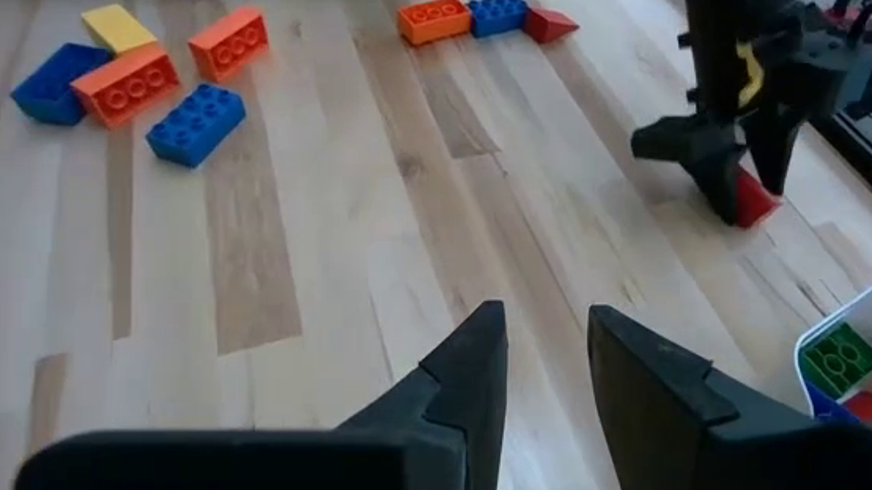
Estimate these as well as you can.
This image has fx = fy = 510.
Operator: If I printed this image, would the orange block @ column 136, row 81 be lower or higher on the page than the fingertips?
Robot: In the image, the orange block @ column 136, row 81 appears higher than the fingertips.
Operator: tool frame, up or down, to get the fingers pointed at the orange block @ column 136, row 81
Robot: It's up in the gripper's frame.
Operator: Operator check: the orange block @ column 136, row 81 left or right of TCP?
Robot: Should be left.
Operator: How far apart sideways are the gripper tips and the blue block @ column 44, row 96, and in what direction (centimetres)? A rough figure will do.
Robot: Something like 33 cm to the left.
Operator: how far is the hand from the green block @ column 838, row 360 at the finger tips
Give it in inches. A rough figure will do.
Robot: 11 in away.
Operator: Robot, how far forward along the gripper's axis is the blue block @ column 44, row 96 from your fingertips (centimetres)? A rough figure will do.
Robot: About 27 cm along the axis.
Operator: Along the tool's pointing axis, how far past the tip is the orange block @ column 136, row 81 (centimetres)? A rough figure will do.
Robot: Something like 29 cm.
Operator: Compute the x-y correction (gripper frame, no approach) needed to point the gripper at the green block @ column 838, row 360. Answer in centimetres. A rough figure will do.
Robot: It's 20 cm to the right and 13 cm down.
